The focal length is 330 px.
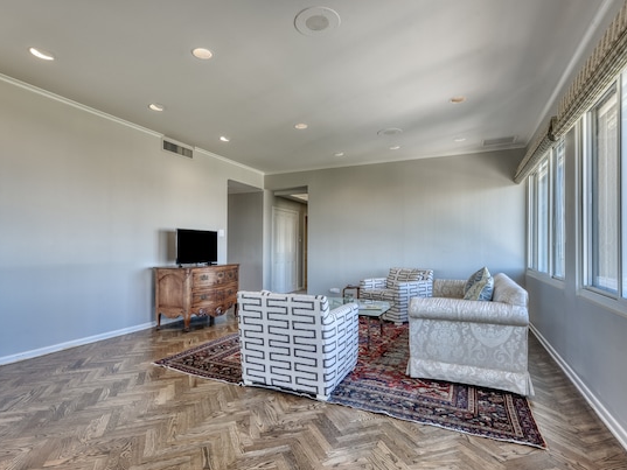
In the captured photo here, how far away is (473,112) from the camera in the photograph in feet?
13.5

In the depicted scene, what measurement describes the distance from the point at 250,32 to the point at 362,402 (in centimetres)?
290

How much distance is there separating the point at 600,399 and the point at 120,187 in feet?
17.0

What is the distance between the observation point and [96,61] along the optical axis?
9.20 feet

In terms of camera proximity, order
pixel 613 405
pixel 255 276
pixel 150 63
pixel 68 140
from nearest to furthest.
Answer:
pixel 613 405, pixel 150 63, pixel 68 140, pixel 255 276

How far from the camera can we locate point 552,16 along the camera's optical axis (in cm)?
239

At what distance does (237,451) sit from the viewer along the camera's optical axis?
1.88 m

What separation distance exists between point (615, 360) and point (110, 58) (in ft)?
14.3

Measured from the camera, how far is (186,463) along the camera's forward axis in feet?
5.78

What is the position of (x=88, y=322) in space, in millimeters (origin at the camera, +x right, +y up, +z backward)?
(-2729, -1058, -3832)

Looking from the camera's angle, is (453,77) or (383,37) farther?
(453,77)

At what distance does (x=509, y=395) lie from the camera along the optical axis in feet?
8.77

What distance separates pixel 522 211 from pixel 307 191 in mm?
3880

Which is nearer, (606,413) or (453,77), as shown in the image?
(606,413)

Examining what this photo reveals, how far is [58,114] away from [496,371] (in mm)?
4987

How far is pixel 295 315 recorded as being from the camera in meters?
2.54

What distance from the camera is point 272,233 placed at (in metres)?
7.54

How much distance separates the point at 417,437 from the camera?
2.08 m

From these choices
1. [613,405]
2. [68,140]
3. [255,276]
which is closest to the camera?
[613,405]

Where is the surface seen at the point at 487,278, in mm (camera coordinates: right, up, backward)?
(1691, -426, -3370)

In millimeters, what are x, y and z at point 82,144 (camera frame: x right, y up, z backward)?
(-2753, 1081, -3793)

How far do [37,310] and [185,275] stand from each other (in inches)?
63.4
